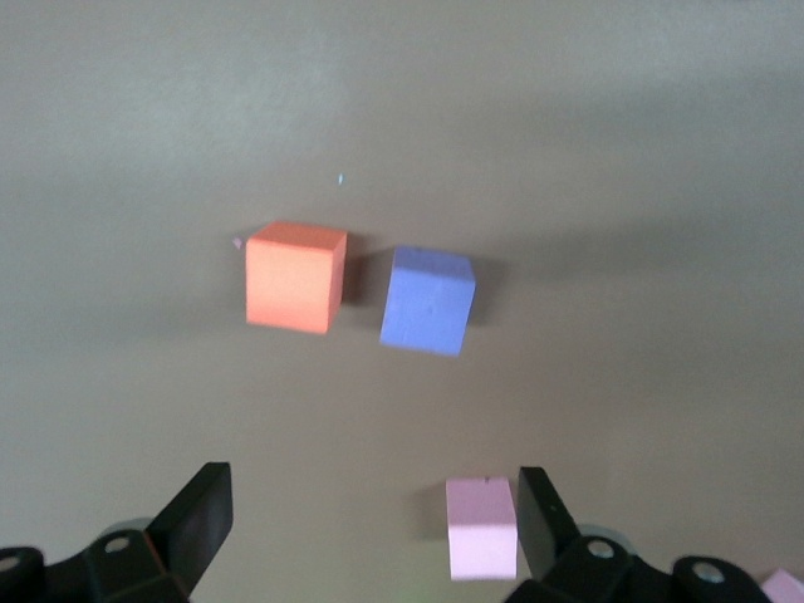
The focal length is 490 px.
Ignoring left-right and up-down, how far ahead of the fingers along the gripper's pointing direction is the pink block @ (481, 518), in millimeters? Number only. 260
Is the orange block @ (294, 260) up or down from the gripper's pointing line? up
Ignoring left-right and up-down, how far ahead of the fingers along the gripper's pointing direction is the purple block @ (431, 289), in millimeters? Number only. 184
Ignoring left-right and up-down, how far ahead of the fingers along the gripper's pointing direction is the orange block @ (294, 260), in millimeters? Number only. 183
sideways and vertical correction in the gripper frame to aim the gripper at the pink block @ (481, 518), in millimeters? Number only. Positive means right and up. 78, -151
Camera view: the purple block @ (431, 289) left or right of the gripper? right
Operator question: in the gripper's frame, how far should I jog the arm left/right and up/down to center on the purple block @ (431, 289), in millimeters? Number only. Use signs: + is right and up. 28, 58
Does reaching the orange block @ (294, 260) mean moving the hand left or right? left
